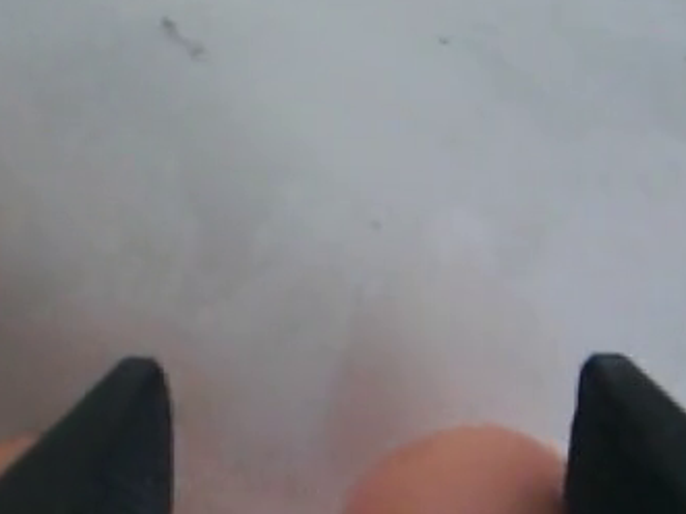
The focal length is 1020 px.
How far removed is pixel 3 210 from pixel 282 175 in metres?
0.042

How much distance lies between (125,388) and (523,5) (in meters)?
0.071

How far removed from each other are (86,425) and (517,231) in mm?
70

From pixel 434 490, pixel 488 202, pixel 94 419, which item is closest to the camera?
pixel 94 419

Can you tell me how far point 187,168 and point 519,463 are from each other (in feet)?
0.201

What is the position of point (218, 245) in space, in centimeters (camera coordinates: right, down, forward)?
(-1.8, -0.2, 15.1)

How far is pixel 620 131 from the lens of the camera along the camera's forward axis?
140 millimetres

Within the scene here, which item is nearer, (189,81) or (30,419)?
(189,81)

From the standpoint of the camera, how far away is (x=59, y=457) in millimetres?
96

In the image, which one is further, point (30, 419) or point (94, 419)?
point (30, 419)

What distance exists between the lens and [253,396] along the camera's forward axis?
0.160m

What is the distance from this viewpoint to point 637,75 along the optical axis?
137 millimetres

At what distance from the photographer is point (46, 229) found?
0.501 feet

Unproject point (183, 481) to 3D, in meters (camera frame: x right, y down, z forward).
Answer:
(-0.025, 0.035, 0.167)

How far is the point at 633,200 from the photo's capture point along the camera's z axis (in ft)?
0.472

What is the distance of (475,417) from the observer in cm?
16.0

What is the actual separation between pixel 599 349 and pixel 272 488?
5.6 cm

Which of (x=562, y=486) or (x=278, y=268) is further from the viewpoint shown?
(x=278, y=268)

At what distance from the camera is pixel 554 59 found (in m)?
0.137

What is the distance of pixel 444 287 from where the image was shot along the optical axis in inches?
5.96

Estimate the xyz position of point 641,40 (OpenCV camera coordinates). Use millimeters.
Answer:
(40, -29, 135)

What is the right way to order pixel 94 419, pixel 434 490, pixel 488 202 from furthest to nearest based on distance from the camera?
1. pixel 488 202
2. pixel 434 490
3. pixel 94 419

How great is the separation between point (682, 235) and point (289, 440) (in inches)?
2.65
